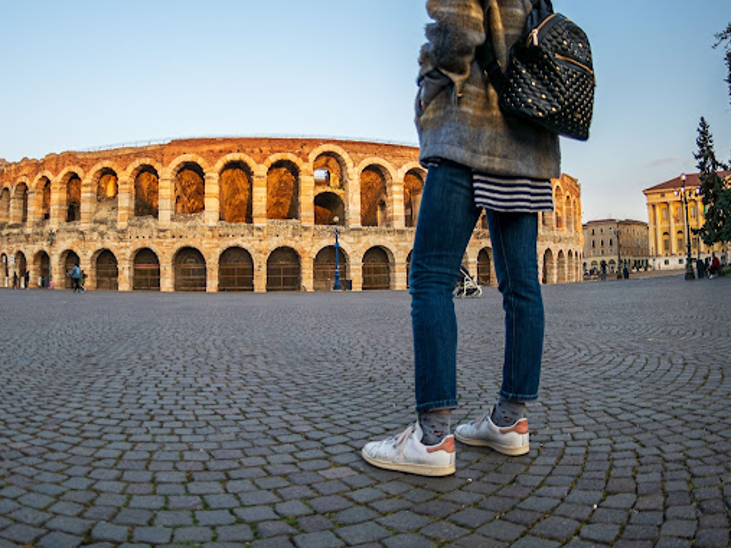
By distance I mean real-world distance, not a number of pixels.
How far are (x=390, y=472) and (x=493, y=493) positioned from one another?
1.30 feet

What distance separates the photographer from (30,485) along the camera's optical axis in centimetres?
196

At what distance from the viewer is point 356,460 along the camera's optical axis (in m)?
2.36

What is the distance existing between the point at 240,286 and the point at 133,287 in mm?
6040

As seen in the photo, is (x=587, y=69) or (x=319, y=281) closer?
(x=587, y=69)

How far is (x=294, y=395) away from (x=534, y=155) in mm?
1963

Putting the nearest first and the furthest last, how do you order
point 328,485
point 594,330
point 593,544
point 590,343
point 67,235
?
point 593,544 → point 328,485 → point 590,343 → point 594,330 → point 67,235

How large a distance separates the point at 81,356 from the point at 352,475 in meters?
3.67

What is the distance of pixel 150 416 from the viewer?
9.66 ft

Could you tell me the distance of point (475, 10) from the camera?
2133 millimetres

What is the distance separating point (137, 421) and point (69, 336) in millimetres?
4323

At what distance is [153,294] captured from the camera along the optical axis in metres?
23.2

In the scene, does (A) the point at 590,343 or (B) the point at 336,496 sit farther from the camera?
(A) the point at 590,343

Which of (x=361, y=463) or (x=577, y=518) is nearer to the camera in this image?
(x=577, y=518)

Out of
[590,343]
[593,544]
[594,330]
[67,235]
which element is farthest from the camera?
[67,235]

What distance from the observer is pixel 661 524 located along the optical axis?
1.84 m

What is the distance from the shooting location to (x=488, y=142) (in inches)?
90.3

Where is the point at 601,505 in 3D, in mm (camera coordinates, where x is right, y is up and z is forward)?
(724, -714, 1964)

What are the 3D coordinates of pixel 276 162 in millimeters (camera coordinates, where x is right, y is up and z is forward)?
(-5073, 6297, 31599)

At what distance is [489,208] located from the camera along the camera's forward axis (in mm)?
2345

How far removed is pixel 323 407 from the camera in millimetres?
3209

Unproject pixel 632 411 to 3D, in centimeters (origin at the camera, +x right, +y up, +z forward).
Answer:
(131, -68, 313)

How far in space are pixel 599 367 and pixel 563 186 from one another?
4124cm
